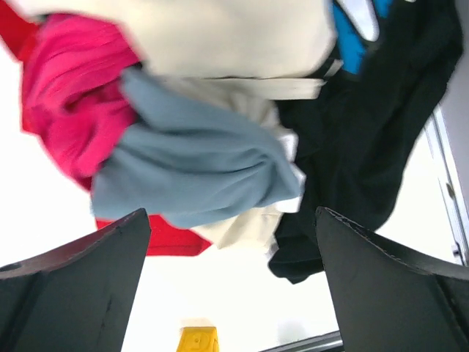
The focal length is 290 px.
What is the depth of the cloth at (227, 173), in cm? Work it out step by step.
Real span ≈ 14.2 cm
Edge pixels: (119, 143), (299, 194)
Apparent span = sqrt((299 - 119)^2 + (194 - 143)^2) = 187 px
Depth = focal length * real span / apparent span = 290 * 14.2 / 187 = 22.0 cm
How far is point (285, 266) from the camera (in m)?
0.38
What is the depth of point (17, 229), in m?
0.43
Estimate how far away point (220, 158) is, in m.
0.20
